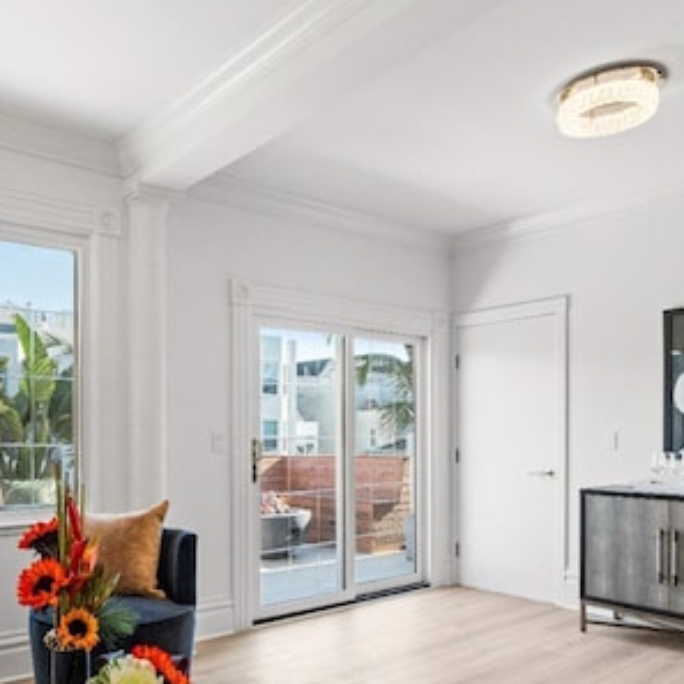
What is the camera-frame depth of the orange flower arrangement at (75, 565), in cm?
162.1
